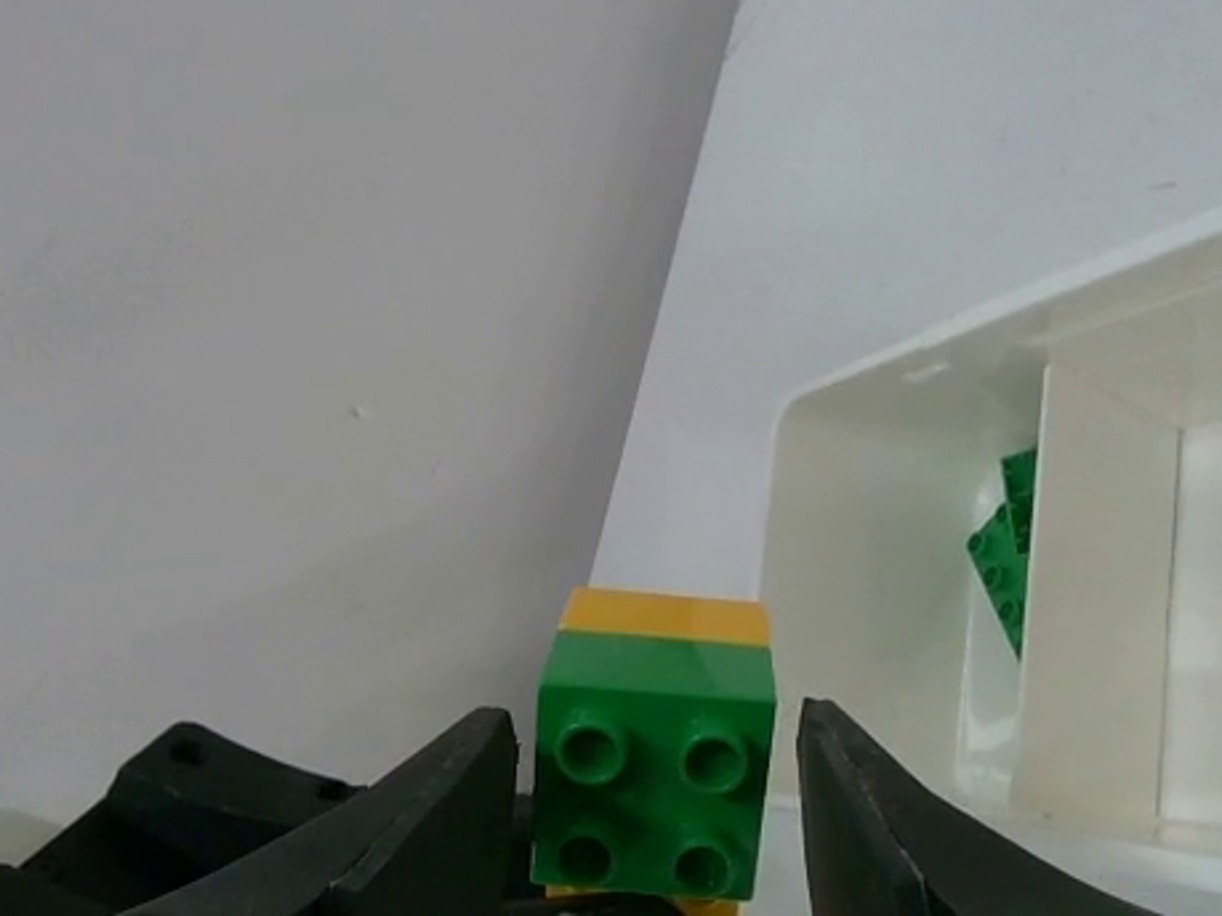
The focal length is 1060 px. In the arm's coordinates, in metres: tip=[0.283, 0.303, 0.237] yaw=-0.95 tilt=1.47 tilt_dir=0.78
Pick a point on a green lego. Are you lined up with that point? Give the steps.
Green lego: at (653, 722)
Where the gripper would land if lowered vertically: (655, 726)
Gap right in the image ≈ 0.008 m
Gap up in the image ≈ -0.003 m
Image right, in the arm's axes = (cos(yaw), sin(yaw)) = (cos(-0.95), sin(-0.95)) = (0.582, -0.813)
Image up, in the arm's axes = (-sin(yaw), cos(yaw)) = (0.813, 0.582)
Move = gap right · image right + gap up · image up = 0.008 · (0.582, -0.813) + (-0.003) · (0.813, 0.582) = (0.002, -0.008) m
New position = tip + move = (0.283, 0.303) + (0.002, -0.008) = (0.285, 0.295) m
Distance to move = √(0.002² + (-0.008)²) = 0.008 m
Lined up (within 0.02 m)? 0.008 < 0.02, so yes
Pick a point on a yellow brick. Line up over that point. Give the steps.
Yellow brick: at (595, 608)
Where the gripper would land if lowered vertically: (655, 726)
Gap right in the image ≈ -0.009 m
Gap up in the image ≈ 0.021 m
Image right, in the arm's axes = (cos(yaw), sin(yaw)) = (cos(-0.95), sin(-0.95)) = (0.582, -0.813)
Image up, in the arm's axes = (-sin(yaw), cos(yaw)) = (0.813, 0.582)
Move = gap right · image right + gap up · image up = -0.009 · (0.582, -0.813) + 0.021 · (0.813, 0.582) = (0.012, 0.020) m
New position = tip + move = (0.283, 0.303) + (0.012, 0.020) = (0.295, 0.323) m
Distance to move = √(0.012² + 0.020²) = 0.023 m
Lined up already (within 0.02 m)? 0.023 ≥ 0.02, so no
